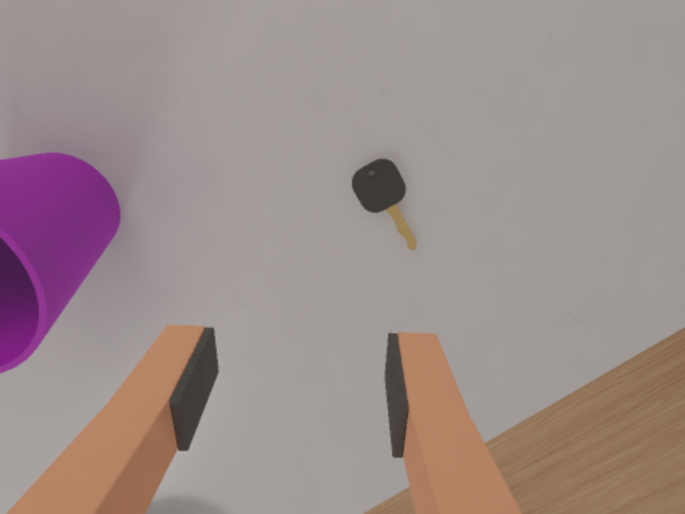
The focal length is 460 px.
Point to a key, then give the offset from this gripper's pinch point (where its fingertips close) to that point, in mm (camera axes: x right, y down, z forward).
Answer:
(383, 193), offset (33, -59, 132)

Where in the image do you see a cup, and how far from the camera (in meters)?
[51,242], 0.182 meters

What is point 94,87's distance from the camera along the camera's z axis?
0.752ft

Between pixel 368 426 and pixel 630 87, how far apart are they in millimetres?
261

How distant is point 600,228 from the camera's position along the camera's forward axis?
263mm

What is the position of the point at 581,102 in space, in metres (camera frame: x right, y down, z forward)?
(0.122, -0.079, 0.233)

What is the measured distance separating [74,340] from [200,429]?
105 millimetres

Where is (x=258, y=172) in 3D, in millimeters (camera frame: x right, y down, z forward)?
(-45, -46, 248)

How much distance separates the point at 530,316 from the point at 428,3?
19.0 cm

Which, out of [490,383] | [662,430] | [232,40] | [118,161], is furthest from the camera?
[662,430]

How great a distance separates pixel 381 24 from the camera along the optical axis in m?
0.218

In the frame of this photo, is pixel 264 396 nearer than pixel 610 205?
No

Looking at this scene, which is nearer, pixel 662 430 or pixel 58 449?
pixel 58 449

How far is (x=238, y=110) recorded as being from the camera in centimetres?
23.4

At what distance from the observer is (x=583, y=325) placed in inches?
11.49

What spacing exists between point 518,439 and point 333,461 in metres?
1.015

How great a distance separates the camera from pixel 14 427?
0.328 metres

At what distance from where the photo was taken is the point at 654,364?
1.085 metres

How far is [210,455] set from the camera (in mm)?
341
